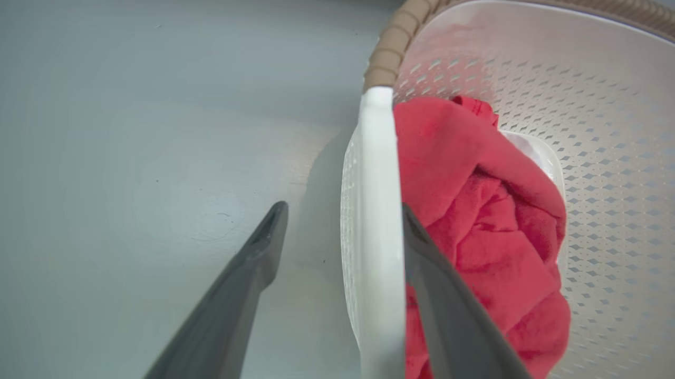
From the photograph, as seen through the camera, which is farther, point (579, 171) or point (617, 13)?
point (579, 171)

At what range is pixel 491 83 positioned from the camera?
17.1 cm

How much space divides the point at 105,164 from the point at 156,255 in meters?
0.081

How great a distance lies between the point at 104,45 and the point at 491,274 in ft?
1.017

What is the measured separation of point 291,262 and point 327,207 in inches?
2.30

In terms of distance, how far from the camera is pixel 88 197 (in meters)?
0.188

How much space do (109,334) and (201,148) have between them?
0.163m

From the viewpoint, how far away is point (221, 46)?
214 millimetres

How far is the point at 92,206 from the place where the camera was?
0.621 feet

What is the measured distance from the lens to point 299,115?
0.230m

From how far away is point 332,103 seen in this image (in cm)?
23.7

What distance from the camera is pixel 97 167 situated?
19.0 centimetres

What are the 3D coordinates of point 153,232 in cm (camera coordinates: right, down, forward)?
(-14.8, 2.5, 20.0)

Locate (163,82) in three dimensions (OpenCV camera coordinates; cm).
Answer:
(-14.3, -9.7, 20.3)

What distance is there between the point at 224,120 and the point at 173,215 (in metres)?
0.088

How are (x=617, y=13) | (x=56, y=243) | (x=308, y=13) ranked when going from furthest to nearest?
(x=308, y=13)
(x=56, y=243)
(x=617, y=13)

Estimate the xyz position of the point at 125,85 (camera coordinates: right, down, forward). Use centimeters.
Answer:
(-17.0, -9.3, 19.5)

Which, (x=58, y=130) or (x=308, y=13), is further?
(x=308, y=13)

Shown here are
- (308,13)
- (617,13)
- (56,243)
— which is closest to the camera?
(617,13)

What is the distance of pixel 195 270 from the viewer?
20.7 cm

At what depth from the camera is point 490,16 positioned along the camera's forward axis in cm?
11.0

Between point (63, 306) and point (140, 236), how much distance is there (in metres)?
0.077
